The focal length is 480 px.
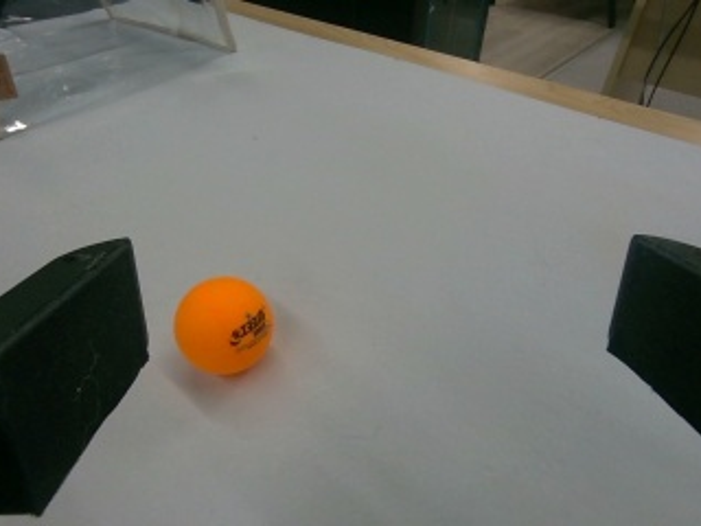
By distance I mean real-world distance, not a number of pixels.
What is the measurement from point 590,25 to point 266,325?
9.996 ft

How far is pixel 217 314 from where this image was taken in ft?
0.602

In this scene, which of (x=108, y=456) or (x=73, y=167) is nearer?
(x=108, y=456)

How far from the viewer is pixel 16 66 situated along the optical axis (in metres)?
0.450

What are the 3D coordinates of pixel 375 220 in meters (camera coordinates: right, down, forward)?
(0.015, -0.025, 0.277)

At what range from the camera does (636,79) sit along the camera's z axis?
1357 mm

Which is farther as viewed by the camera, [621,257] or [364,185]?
[364,185]

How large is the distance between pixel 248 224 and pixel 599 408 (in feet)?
0.646

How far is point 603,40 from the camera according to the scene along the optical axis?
7.843ft

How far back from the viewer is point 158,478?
16.9cm

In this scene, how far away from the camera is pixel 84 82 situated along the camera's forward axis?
0.435 m

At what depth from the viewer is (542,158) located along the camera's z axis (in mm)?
325

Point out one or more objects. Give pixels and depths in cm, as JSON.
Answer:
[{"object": "orange ball", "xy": [222, 327], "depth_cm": 18.1}]

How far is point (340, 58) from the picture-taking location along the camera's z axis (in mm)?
478

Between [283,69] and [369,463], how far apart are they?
394mm

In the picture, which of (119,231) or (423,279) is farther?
(119,231)

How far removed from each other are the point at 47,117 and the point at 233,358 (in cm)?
32.3

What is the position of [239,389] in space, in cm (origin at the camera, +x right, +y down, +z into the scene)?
(-4.6, 5.3, 19.7)
